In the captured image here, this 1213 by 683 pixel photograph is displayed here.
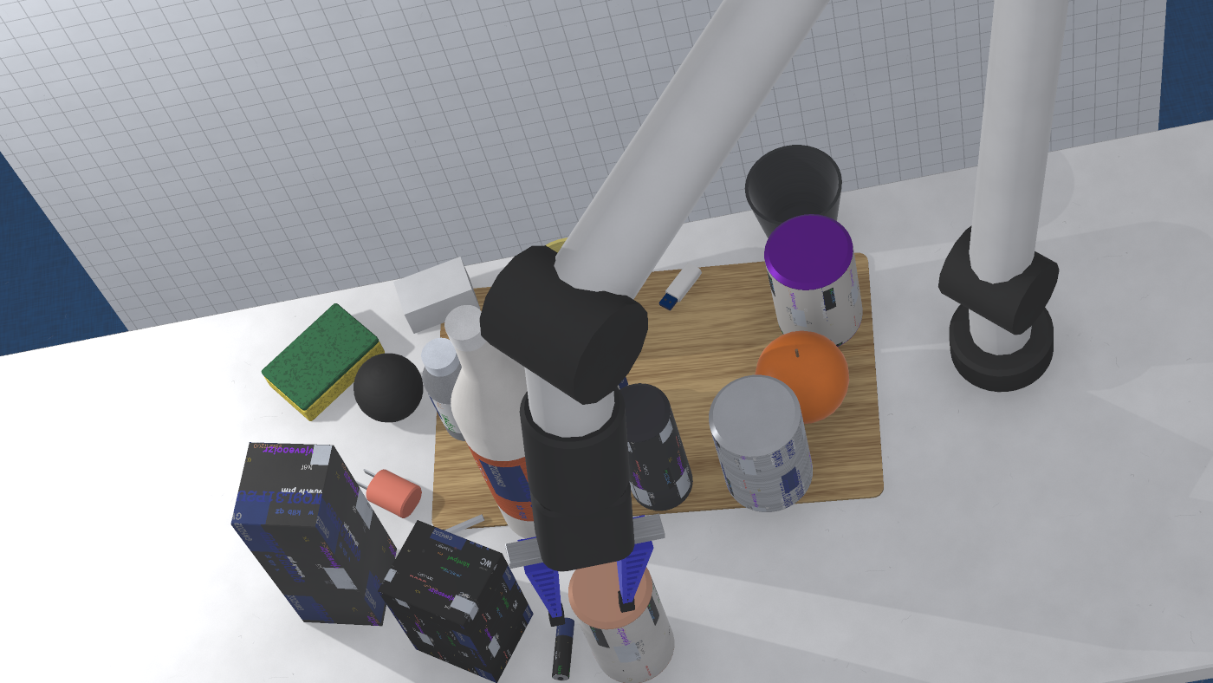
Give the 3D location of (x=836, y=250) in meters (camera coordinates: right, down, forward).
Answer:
(0.190, -0.075, 1.823)

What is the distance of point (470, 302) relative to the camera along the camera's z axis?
197.6cm

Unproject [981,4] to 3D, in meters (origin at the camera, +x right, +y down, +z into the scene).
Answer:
(0.391, -0.351, 2.303)

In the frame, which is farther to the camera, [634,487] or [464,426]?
[634,487]

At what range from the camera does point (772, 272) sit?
71.91 inches

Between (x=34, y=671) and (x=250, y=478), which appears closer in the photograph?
(x=250, y=478)

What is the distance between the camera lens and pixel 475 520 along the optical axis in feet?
6.151

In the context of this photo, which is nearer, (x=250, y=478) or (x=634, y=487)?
(x=250, y=478)

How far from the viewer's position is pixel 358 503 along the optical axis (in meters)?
1.780

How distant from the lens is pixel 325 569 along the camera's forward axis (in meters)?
1.755

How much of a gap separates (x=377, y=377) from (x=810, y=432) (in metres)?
0.375

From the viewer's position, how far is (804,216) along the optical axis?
1846mm

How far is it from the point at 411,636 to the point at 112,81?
757 millimetres

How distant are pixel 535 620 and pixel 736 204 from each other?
0.859m

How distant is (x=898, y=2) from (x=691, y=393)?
59.4cm

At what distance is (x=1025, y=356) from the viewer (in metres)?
1.831

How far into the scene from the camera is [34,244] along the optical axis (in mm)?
3004
